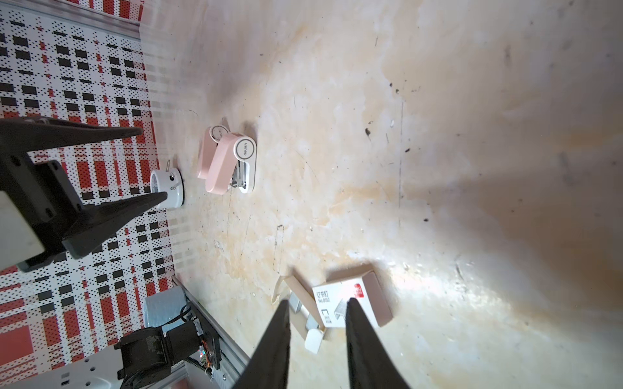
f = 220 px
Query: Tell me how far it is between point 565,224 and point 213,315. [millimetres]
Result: 514
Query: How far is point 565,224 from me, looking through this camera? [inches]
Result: 3.4
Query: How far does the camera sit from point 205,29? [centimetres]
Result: 30.7
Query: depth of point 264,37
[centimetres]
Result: 21.0
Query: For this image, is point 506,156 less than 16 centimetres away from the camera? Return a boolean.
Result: True
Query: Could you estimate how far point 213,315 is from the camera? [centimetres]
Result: 43.6
